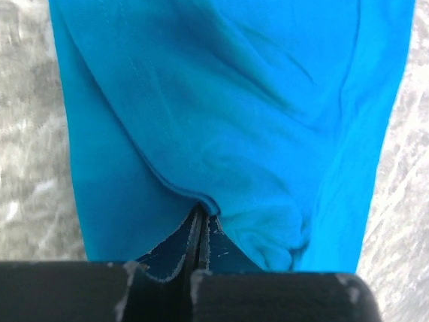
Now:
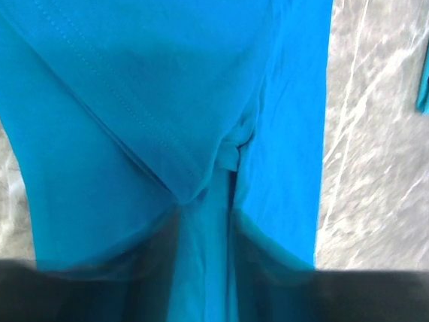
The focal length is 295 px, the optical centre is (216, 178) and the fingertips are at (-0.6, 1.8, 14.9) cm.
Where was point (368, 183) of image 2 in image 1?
[395, 260]
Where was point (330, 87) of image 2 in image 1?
[376, 178]
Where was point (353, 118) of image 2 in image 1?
[391, 203]
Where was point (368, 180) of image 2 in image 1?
[395, 258]
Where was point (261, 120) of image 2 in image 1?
[315, 223]
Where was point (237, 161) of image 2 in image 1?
[290, 265]
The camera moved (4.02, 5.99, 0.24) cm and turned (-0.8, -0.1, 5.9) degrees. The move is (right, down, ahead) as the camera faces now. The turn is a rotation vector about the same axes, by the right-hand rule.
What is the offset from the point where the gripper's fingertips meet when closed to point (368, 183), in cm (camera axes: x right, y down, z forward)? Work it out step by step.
Same point in image 1: (395, 260)
Lens distortion: small
With the camera's turn undone = (395, 260) rotated by (0.8, 0.1, -5.9) degrees = (402, 237)
Shift in y = 237 − 183 = 54 px
Pixels from centre = 237 − 178 = 59 px
Depth = (focal length × move down − pixels from centre × move ahead) / shift = (295 × 5.99 − 59 × 0.24) / 54 = (1767.05 − 14.16) / 54 = 1752.89 / 54 = 32.5 cm
Right of the camera ≈ 16.9 cm
Down from the camera ≈ 0.5 cm
Offset = (right, down, depth) − fingertips = (16.9, 0.5, 32.5) − (-0.6, 1.8, 14.9) = (17.5, -1.3, 17.6) cm
Between the fingers? no
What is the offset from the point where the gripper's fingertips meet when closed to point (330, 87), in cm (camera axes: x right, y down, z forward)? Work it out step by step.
Same point in image 1: (376, 178)
Lens distortion: small
With the camera's turn undone = (376, 178) rotated by (0.8, 0.1, -5.9) degrees = (376, 157)
Shift in y = 157 − 87 = 70 px
Pixels from centre = 157 − 178 = -21 px
Depth = (focal length × move down − pixels from centre × move ahead) / shift = (295 × 5.99 − (-21) × 0.24) / 70 = (1767.05 − (-5.04)) / 70 = 1772.09 / 70 = 25.3 cm
Right of the camera = (x − centre x) × depth / focal length = (330 − 216) × 25.3 / 295 = 9.8 cm
Down from the camera = (y − centre y) × depth / focal length = (87 − 178) × 25.3 / 295 = -7.8 cm
Offset = (right, down, depth) − fingertips = (9.8, -7.8, 25.3) − (-0.6, 1.8, 14.9) = (10.4, -9.6, 10.4) cm
Between the fingers? no
